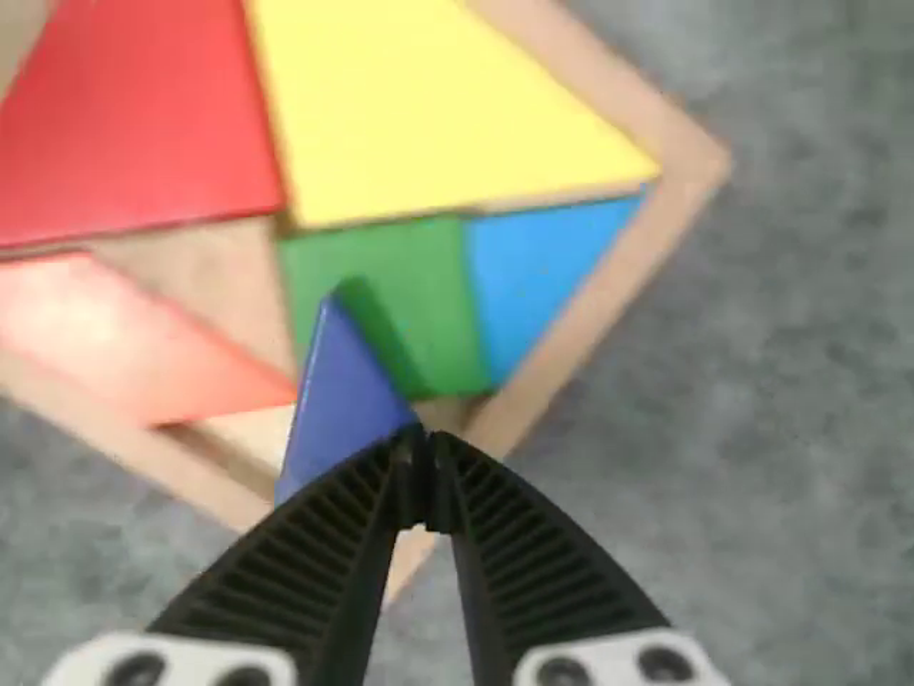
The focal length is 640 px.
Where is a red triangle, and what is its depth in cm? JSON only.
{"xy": [74, 315], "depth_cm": 12.0}
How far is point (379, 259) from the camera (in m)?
0.120
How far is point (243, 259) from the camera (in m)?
0.119
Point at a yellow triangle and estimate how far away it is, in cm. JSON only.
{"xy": [410, 110], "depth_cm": 11.5}
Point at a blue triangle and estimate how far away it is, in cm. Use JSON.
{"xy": [531, 257], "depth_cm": 12.3}
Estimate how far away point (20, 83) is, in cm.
11.1
